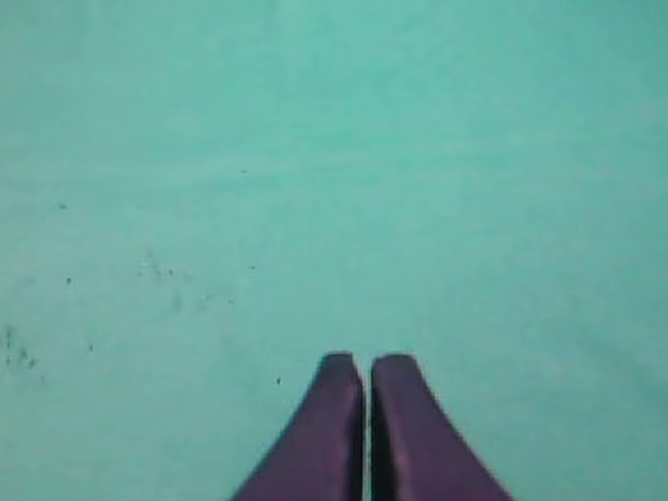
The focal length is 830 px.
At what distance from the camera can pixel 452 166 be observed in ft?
1.187

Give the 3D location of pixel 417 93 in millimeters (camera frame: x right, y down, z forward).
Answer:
(42, -79, 410)

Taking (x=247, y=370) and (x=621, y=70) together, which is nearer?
(x=247, y=370)

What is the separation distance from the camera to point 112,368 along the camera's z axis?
30.2cm

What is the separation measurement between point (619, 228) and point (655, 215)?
0.055 ft

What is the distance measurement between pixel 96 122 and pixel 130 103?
21mm

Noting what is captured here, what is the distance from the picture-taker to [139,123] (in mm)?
422

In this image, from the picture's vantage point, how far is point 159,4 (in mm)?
529

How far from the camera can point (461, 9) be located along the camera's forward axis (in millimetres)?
471

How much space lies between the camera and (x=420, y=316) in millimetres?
300

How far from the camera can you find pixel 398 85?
41.7 cm

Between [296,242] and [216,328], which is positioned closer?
[216,328]

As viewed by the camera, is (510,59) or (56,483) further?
(510,59)

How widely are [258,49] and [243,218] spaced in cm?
15.0

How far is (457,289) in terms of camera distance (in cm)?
30.7

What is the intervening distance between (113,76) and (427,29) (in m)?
0.179

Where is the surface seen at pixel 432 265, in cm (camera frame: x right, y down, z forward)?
(3.8, 0.6, 31.8)

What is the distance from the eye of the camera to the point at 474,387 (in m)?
0.275

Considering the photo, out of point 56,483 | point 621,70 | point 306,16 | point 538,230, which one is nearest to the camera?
point 56,483

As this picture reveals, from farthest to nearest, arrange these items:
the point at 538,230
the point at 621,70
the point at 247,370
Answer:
the point at 621,70 > the point at 538,230 > the point at 247,370

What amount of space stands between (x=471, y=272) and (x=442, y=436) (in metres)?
0.224

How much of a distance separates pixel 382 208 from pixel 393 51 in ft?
0.440

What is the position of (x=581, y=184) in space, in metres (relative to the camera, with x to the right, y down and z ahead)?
(0.103, -0.027, 0.341)
